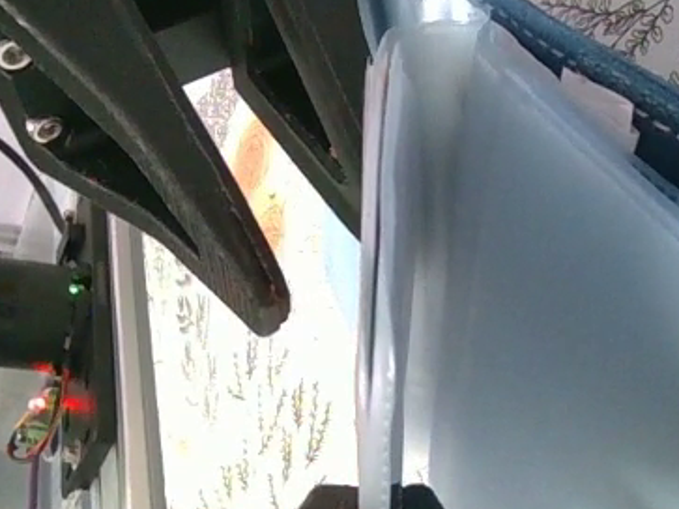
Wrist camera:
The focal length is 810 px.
Input: Depth reading at pixel <346, 124>? Roughly is fine.
Output: roughly 5 inches
Input: Work out how far pixel <303, 453> is from pixel <141, 107>. Roughly is fine.
Output: roughly 6 inches
Input: distance camera pixel <287, 362>
Roughly is fine.
Output: roughly 10 inches
